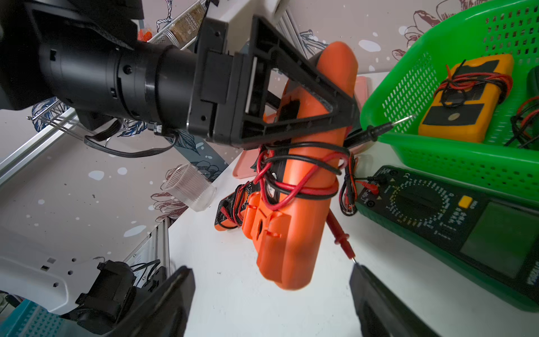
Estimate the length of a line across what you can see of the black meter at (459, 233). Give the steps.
Actual size ≈ 8.1 cm
Endpoints: (443, 261), (484, 192)
Size in the image = √((484 - 443)² + (261 - 192)²) = 80 px
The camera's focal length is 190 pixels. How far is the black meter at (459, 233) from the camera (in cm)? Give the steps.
Distance from the camera = focal length × actual size / size in the image = 190 × 8.1 / 80 = 19.2 cm
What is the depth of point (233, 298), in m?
0.310
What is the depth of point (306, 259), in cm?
12.5
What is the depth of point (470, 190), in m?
0.205
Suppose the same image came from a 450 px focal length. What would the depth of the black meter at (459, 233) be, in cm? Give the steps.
Distance from the camera = focal length × actual size / size in the image = 450 × 8.1 / 80 = 45.6 cm
